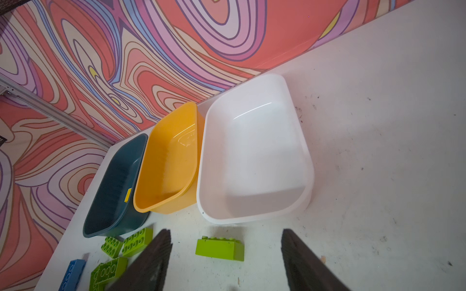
In this photo, the way the white rounded plastic tub @ (256, 180) must go, left or right, to reach the yellow-orange rounded plastic tub @ (167, 179) is left.
The yellow-orange rounded plastic tub @ (167, 179) is offset from the green brick @ (220, 247), in the camera's directions, by 13.5 centimeters to the left, 5.2 centimeters up and 18.3 centimeters forward.
Pushing the yellow-orange rounded plastic tub @ (167, 179) to the white rounded plastic tub @ (256, 180) moves it, in depth from the camera, closer
The answer for where the green brick @ (220, 247) is vertically in the image relative to the white rounded plastic tub @ (256, 180) is down.
